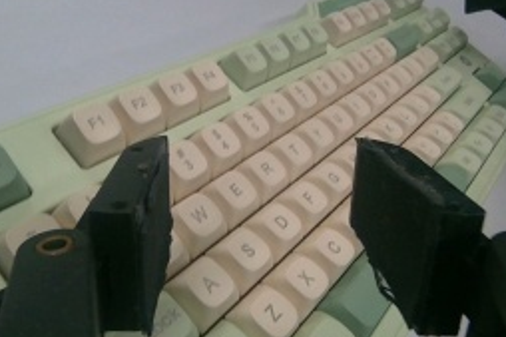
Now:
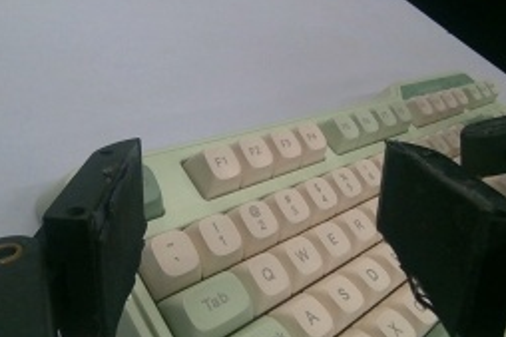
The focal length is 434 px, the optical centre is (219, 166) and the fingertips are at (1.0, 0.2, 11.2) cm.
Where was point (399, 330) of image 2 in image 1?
[310, 278]
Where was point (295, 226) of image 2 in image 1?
[190, 183]
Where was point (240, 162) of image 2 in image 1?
[119, 120]
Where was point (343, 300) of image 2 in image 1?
[248, 256]
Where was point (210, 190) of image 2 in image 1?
[87, 157]
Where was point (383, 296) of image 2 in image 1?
[294, 242]
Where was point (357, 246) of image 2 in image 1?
[265, 192]
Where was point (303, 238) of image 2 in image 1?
[201, 195]
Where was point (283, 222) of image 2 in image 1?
[176, 180]
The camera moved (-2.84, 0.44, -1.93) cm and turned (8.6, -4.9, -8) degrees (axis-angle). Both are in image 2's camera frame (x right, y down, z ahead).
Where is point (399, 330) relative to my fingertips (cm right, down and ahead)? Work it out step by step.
In image 1: (310, 278)
Lens distortion: small
With the camera's turn undone = (310, 278) rotated by (-8.6, 4.9, 8) degrees = (333, 369)
Parallax in x = 333 − 399 = -66 px
Pixels from centre = 333 − 219 = 114 px
Depth = (focal length × move right − pixels from centre × move ahead) ÷ parallax = (434 × (-2.84) − 114 × (-1.93)) ÷ (-66) = (-1232.56 − (-220.02)) ÷ (-66) = -1012.54 ÷ (-66) = 15.3 cm
Right of the camera = (x − centre x) × depth ÷ focal length = (399 − 219) × 15.3 ÷ 434 = 6.3 cm
Down from the camera = (y − centre y) × depth ÷ focal length = (330 − 166) × 15.3 ÷ 434 = 5.8 cm
From the fingertips = (right, down, depth) − fingertips = (6.3, 5.8, 15.3) − (1.0, 0.2, 11.2) = (5.3, 5.6, 4.1) cm
Between the fingers? no
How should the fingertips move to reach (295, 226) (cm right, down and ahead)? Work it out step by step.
In image 1: (190, 183)
Lens distortion: small
With the camera's turn undone = (190, 183) rotated by (-8.6, 4.9, 8) degrees = (220, 247)
Parallax in x = 220 − 295 = -75 px
Pixels from centre = 220 − 219 = 1 px
Depth = (focal length × move right − pixels from centre × move ahead) ÷ parallax = (434 × (-2.84) − 1 × (-1.93)) ÷ (-75) = (-1232.56 − (-1.93)) ÷ (-75) = -1230.63 ÷ (-75) = 16.4 cm
Right of the camera = (x − centre x) × depth ÷ focal length = (295 − 219) × 16.4 ÷ 434 = 2.9 cm
Down from the camera = (y − centre y) × depth ÷ focal length = (226 − 166) × 16.4 ÷ 434 = 2.3 cm
From the fingertips = (right, down, depth) − fingertips = (2.9, 2.3, 16.4) − (1.0, 0.2, 11.2) = (1.9, 2.1, 5.2) cm
Between the fingers? no
